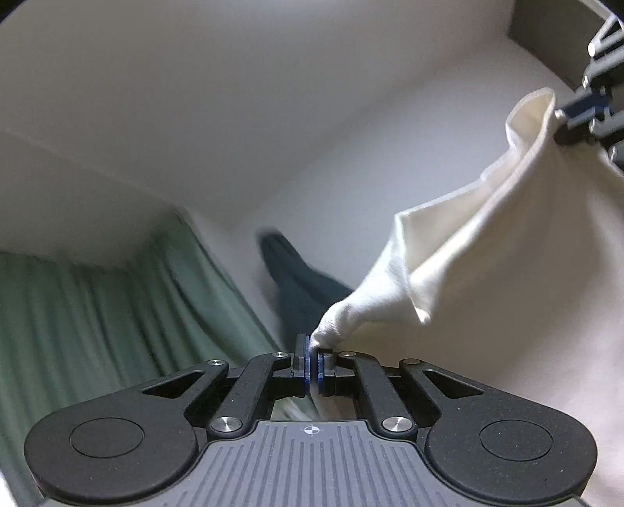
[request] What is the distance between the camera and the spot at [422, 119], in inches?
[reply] 66.4 in
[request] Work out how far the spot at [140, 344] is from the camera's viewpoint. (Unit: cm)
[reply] 132.4 cm
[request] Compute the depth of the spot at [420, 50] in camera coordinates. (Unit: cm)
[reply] 143.1 cm
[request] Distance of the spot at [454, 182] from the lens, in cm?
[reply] 159.7 cm
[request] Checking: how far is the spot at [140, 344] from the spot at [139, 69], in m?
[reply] 1.286 m
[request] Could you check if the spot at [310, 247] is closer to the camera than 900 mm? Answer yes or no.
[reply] no
